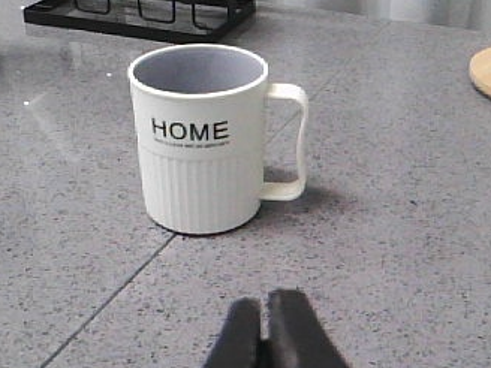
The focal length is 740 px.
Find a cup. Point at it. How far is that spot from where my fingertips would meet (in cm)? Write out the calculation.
Where the fingertips would meet: at (275, 350), depth ≈ 11.7 cm
Cup: at (198, 184), depth ≈ 43.2 cm
Ahead = object depth − fingertip depth = 43.2 − 11.7 = 31.5 cm
Right of the fingertips ≈ -3.7 cm
Down from the fingertips ≈ -1.1 cm
Straight-line distance = √(ahead² + right² + down²) = √(31.5² + (-3.7)² + (-1.1)²) = 31.7 cm
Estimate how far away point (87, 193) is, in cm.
49.8
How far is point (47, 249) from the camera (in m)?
0.443
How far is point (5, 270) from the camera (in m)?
0.425
